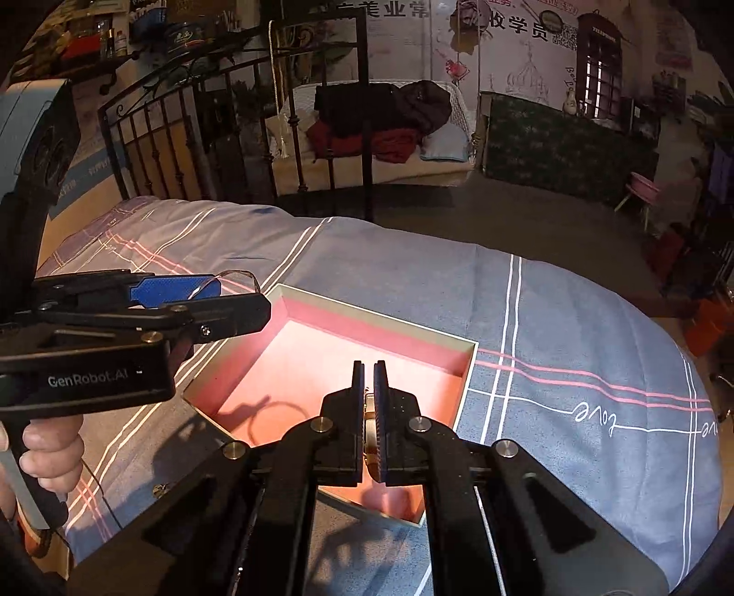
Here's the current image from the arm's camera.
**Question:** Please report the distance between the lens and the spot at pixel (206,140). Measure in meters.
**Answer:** Roughly 1.124 meters.

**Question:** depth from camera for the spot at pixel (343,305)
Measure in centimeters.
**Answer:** Roughly 25.3 centimeters.

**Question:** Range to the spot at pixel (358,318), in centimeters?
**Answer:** About 25.5 centimeters.

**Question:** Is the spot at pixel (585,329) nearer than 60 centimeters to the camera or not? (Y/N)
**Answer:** Y

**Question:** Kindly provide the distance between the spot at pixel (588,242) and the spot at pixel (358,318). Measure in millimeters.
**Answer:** Straight line: 1815 millimeters.

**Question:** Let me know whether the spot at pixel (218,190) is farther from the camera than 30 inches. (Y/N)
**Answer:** Y

